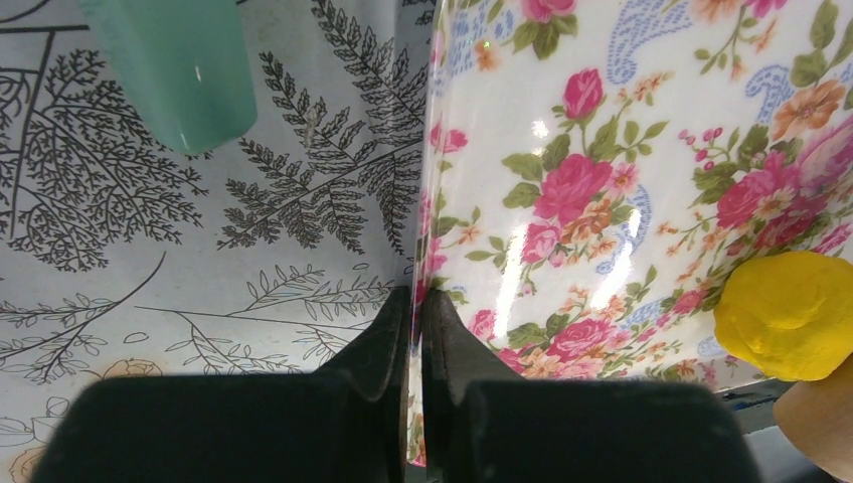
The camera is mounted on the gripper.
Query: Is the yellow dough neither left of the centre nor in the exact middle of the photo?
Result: yes
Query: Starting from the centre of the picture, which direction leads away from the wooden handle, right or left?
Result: left
